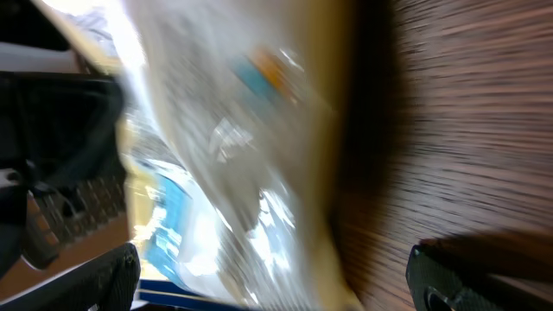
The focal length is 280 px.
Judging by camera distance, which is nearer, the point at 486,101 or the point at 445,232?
the point at 486,101

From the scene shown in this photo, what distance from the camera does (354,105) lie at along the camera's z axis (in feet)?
0.297

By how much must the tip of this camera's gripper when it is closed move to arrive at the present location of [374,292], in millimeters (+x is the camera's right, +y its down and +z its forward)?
(44, 25, 26)

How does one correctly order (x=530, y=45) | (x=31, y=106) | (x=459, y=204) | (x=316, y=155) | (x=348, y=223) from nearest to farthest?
(x=530, y=45) → (x=459, y=204) → (x=316, y=155) → (x=348, y=223) → (x=31, y=106)

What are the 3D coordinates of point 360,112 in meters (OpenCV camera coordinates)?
(0.028, -0.014, 0.090)

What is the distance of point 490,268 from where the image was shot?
0.074 metres

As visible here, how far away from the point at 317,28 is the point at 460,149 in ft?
0.162

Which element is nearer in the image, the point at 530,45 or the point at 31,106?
the point at 530,45

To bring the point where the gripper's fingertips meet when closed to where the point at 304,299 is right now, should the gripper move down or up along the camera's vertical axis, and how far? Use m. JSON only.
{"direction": "down", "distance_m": 0.023}

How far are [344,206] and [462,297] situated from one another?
0.189ft

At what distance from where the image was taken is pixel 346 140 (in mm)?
100

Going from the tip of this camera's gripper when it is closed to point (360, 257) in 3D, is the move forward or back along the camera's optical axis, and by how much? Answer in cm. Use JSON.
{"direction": "forward", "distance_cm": 2.5}

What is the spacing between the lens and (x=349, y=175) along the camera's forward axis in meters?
0.106

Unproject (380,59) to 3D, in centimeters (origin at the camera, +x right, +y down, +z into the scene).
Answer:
(2.9, -2.6, 7.6)

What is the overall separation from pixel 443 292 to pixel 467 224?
21 millimetres

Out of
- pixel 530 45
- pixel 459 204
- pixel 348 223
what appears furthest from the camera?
pixel 348 223

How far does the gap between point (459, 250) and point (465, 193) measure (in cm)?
1.9

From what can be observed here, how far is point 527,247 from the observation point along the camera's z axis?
6.5 cm

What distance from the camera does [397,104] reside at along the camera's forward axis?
0.254ft

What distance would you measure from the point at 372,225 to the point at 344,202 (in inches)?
0.56

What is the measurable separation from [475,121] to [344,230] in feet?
0.241

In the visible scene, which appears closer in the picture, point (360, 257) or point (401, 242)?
point (401, 242)

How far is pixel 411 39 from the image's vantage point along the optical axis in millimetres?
67

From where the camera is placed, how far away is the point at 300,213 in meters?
0.101

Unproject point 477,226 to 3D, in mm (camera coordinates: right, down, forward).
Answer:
(53, 19, 73)

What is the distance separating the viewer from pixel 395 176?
0.088 metres

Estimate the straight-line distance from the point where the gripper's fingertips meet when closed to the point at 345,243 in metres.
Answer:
0.045
